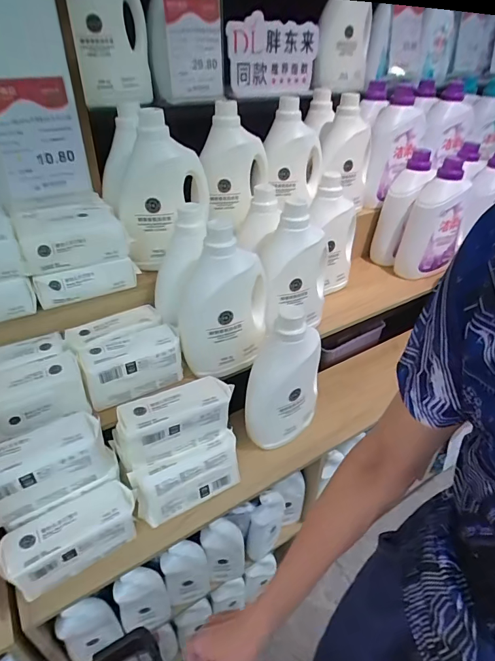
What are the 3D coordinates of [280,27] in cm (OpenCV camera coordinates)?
(10.4, -95.9, 128.8)

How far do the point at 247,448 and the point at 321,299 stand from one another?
0.39 m

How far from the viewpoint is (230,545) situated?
32.93 inches

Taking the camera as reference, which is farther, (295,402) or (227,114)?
(227,114)

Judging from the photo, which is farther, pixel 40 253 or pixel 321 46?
pixel 321 46

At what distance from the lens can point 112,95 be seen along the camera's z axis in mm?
983

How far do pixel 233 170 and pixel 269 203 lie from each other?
0.13 metres

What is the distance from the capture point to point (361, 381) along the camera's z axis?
1.08 m

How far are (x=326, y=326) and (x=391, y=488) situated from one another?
622 mm

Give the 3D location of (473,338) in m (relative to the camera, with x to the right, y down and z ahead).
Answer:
(0.165, 0.006, 0.291)

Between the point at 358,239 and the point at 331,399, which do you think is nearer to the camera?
the point at 331,399

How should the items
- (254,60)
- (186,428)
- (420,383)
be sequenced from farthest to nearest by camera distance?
(254,60), (186,428), (420,383)

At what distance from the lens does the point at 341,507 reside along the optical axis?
1.456 ft

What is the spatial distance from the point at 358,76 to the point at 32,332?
1357 mm

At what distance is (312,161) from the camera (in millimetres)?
1140

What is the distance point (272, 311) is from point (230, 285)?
17.3 cm

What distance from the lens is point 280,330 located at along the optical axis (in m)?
0.73

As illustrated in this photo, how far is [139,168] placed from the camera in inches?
33.16

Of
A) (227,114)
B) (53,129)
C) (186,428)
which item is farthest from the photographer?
(227,114)

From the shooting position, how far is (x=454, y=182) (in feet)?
3.81

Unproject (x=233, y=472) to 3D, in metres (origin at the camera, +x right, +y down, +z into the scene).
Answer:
(-0.026, 0.270, 0.760)

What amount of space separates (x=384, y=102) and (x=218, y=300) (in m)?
1.02

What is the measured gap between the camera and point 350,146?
3.855 ft
